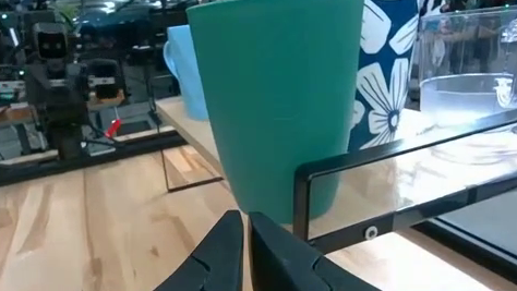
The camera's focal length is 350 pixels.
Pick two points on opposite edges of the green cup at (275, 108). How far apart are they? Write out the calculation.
Actual size ≈ 6.5 cm
Edge pixels: (210, 118), (353, 97)
Size in pixels = √((353 − 210)² + (118 − 97)²) = 145 px
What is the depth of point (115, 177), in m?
0.646
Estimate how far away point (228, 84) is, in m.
0.149
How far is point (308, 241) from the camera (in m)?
0.159
